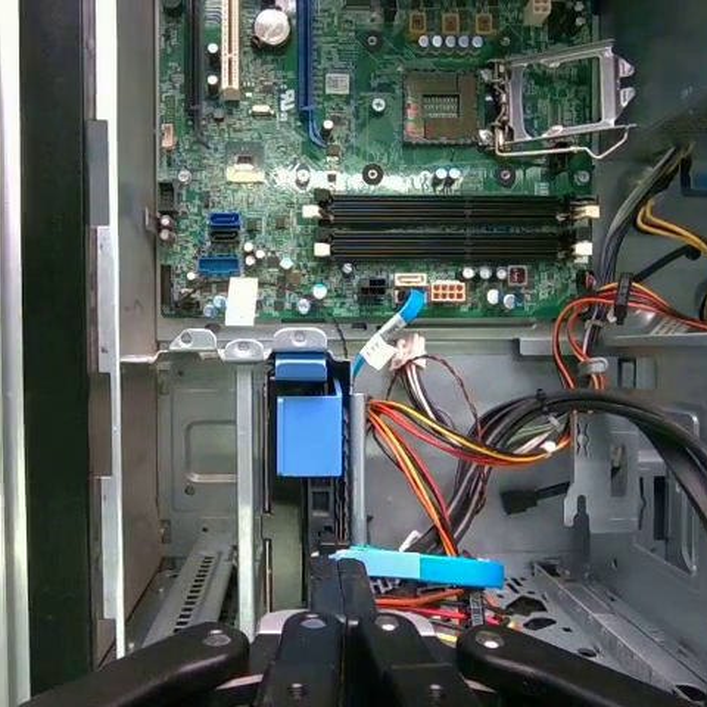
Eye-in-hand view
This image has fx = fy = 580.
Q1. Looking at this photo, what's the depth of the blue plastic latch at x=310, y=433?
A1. approximately 7.5 in

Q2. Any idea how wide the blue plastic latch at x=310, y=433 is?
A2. approximately 0.8 in

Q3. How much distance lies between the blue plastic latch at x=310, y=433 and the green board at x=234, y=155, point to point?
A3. approximately 7.8 in

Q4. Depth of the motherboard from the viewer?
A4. approximately 12.9 in

